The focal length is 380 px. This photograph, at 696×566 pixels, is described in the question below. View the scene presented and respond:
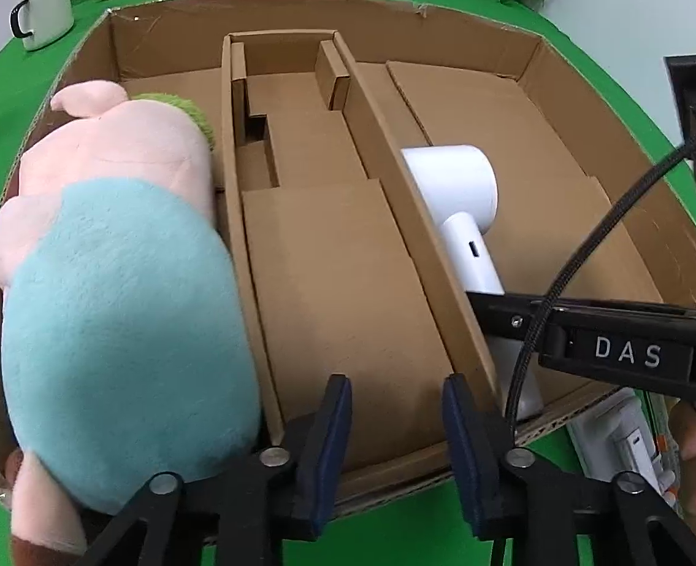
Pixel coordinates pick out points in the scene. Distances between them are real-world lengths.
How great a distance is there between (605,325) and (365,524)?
5.65 inches

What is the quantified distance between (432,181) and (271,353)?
122 mm

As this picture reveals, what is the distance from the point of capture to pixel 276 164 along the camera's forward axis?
0.208 metres

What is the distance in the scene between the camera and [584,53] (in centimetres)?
61.0

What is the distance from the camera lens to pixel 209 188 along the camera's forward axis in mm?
149

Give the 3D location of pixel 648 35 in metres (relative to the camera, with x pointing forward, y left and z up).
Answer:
(0.449, -0.578, 0.508)

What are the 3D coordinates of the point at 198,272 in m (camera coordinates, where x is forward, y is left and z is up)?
(0.110, 0.046, 0.003)

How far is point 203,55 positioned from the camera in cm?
28.2

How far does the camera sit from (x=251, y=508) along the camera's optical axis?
63 millimetres

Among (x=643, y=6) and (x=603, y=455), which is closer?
(x=603, y=455)

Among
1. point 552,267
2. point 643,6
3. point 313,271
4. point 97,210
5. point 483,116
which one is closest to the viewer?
point 97,210

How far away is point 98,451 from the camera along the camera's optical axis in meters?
0.078

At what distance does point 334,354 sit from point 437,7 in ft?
1.129

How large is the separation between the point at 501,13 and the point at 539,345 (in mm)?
800

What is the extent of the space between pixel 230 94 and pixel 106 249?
13.5 centimetres

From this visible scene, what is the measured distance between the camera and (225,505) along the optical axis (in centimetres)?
6.4

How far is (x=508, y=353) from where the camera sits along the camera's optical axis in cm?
15.5

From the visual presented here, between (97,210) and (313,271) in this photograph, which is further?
(313,271)

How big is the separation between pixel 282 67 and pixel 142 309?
0.232 m

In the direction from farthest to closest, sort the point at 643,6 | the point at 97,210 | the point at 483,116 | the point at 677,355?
the point at 643,6 → the point at 483,116 → the point at 97,210 → the point at 677,355

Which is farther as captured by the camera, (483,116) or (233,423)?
(483,116)

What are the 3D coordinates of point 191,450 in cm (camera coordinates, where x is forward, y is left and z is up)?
(9.5, 4.6, -4.7)

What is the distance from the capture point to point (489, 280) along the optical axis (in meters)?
0.183
